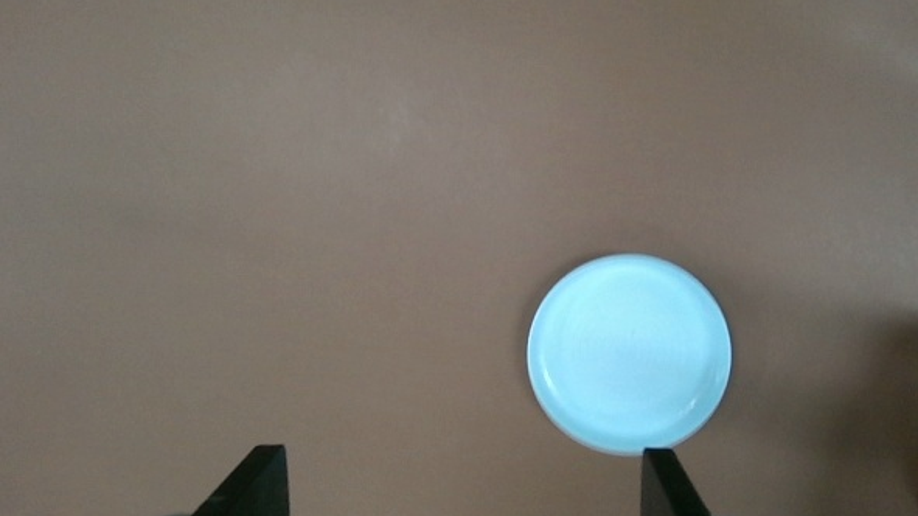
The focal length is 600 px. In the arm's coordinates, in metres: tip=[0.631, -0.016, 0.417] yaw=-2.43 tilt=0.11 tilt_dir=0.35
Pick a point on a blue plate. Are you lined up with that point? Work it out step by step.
Blue plate: at (629, 355)
Going straight down, the gripper lands at: (538, 297)
Error right in the picture: about 0.086 m
Error up in the picture: about -0.055 m
Picture right, in the arm's axes = (cos(yaw), sin(yaw)) = (cos(-2.43), sin(-2.43)) = (-0.757, -0.653)
Picture up, in the arm's axes = (-sin(yaw), cos(yaw)) = (0.653, -0.757)
Move = error right * picture right + error up * picture up = 0.086 * (-0.757, -0.653) + (-0.055) * (0.653, -0.757) = (-0.101, -0.015) m
Target = tip + move = (0.631, -0.016) + (-0.101, -0.015) = (0.530, -0.031) m
Distance to move = sqrt((-0.101)^2 + (-0.015)^2) = 0.102 m
Lined up (within 0.02 m)? 0.102 >= 0.02, so no
